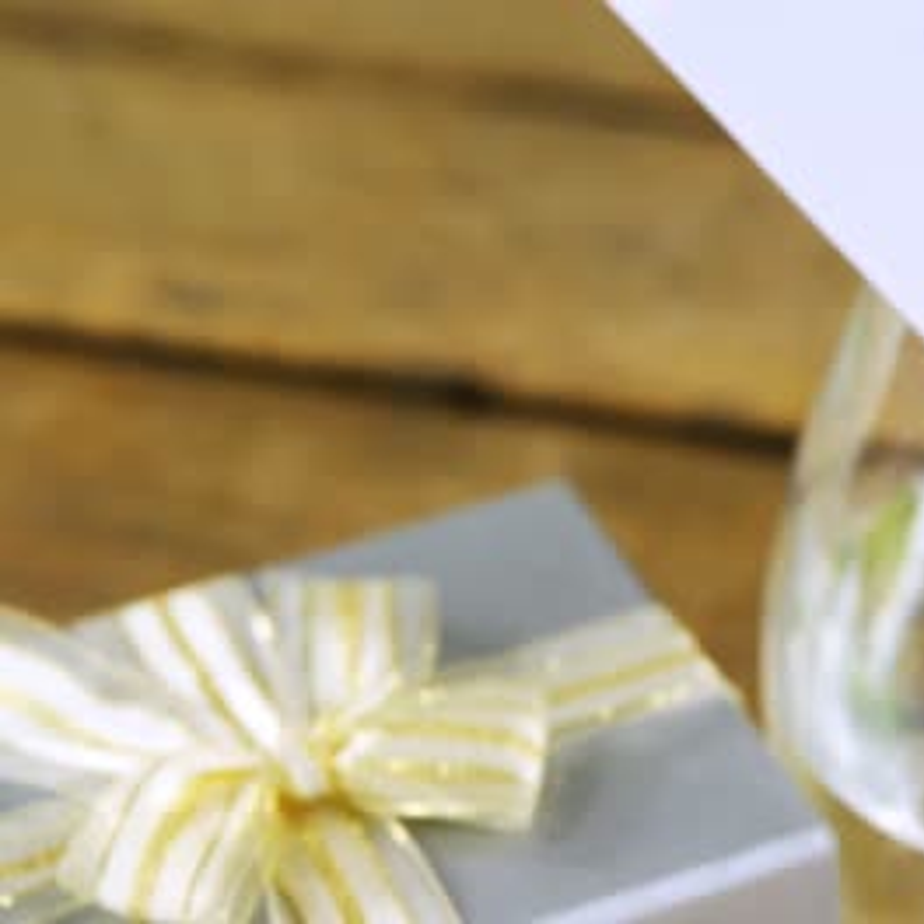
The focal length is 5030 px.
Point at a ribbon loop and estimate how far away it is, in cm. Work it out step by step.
Position in the image: (449, 754)
Edges: (337, 768), (547, 743)
Size in the image = sqrt((547 - 337)^2 + (768 - 743)^2) = 211 px
True size ≈ 3.4 cm
Depth = focal length * true size / size in the image = 5030 * 3.4 / 211 = 81.1 cm
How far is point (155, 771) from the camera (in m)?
0.808
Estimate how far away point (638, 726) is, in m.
0.833
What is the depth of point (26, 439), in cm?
108.3
